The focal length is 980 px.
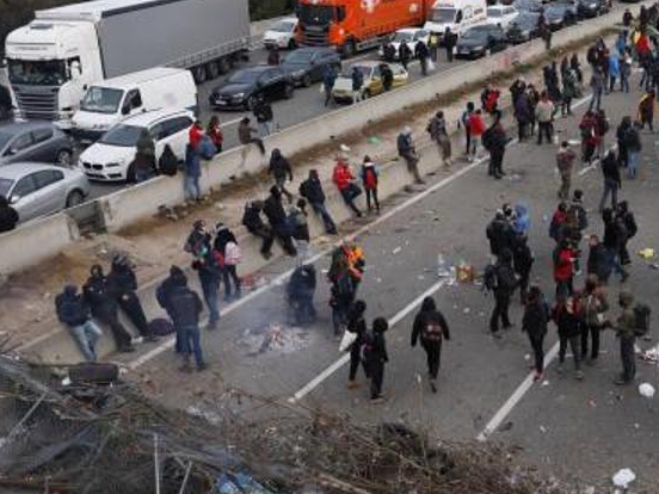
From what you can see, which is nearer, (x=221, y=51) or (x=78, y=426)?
(x=78, y=426)

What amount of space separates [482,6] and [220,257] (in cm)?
2573

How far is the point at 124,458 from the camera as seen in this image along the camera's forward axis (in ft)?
32.9

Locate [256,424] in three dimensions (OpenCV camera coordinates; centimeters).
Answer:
(-73, 182, 1039)

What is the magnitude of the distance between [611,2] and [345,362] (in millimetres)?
37971

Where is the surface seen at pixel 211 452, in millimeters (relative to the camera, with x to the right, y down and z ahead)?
(-1058, 1897, 9397)

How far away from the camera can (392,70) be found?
28.2m

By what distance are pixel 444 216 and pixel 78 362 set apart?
25.6ft

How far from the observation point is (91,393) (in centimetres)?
1080

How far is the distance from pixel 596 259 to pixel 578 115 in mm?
14022

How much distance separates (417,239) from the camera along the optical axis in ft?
57.1

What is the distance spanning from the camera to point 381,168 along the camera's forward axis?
20046mm

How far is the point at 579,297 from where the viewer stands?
11.7 m

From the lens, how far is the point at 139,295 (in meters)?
14.6

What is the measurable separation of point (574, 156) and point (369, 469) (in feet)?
43.8

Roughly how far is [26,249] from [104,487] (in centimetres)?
670

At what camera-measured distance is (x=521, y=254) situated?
14096mm

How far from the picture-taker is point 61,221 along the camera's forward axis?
16.7 metres

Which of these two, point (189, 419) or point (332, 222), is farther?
point (332, 222)

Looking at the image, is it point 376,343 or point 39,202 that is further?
point 39,202

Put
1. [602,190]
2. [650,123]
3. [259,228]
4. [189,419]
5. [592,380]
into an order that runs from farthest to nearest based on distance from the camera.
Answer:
[650,123]
[602,190]
[259,228]
[592,380]
[189,419]

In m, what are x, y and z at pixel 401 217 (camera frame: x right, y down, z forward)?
(1.38, -0.56, 18.66)

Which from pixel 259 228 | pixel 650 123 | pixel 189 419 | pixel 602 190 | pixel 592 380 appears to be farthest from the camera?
pixel 650 123
